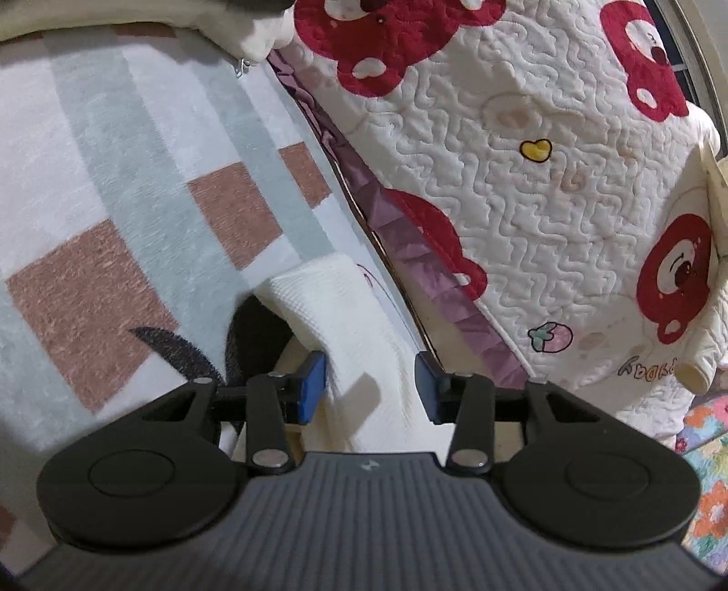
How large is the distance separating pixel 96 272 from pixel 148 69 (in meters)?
0.159

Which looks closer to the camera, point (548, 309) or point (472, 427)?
point (472, 427)

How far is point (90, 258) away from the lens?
11.9cm

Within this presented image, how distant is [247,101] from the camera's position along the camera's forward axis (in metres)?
0.277

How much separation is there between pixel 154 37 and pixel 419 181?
339 mm

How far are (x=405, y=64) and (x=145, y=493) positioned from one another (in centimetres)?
43.2

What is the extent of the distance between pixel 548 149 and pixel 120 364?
45.9 cm

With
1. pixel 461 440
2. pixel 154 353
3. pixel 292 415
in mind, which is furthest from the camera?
pixel 154 353

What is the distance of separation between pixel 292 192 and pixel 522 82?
297 mm

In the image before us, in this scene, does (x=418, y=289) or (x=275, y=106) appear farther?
(x=418, y=289)

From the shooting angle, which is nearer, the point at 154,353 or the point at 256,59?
the point at 154,353

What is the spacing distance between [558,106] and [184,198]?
40.8 cm

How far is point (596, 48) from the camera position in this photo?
281 mm

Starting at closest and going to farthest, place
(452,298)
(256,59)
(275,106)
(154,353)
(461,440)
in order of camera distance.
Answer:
(461,440) < (154,353) < (256,59) < (275,106) < (452,298)

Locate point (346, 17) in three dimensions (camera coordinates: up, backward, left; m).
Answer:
(0.328, -0.329, 0.026)

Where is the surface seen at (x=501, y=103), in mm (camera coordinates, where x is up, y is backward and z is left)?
(211, -345, -161)

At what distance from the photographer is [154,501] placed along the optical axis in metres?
0.041

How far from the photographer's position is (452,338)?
507mm

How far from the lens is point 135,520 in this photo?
35 mm

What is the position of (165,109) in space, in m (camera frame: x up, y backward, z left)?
(0.118, -0.183, 0.139)

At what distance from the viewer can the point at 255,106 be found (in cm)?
28.9

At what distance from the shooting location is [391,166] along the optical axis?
16.07 inches

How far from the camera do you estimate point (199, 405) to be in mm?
78
